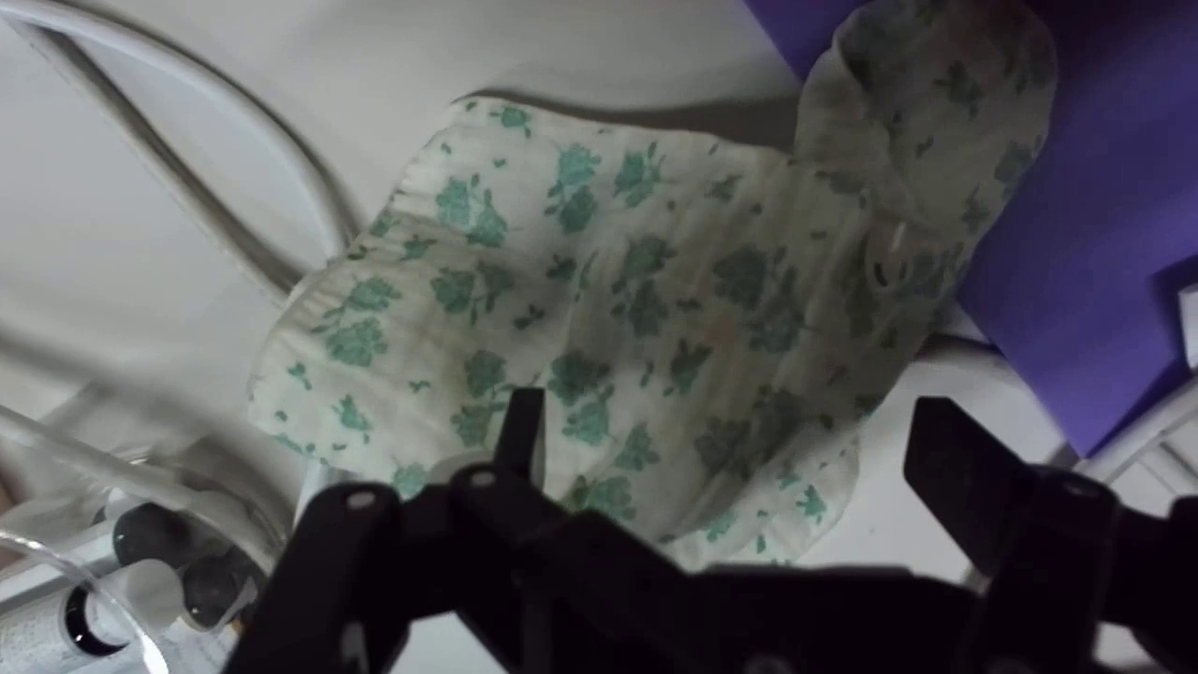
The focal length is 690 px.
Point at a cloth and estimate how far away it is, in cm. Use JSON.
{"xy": [636, 300], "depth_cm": 17.2}
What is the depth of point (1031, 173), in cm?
19.9
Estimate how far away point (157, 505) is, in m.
0.229
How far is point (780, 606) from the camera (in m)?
0.088
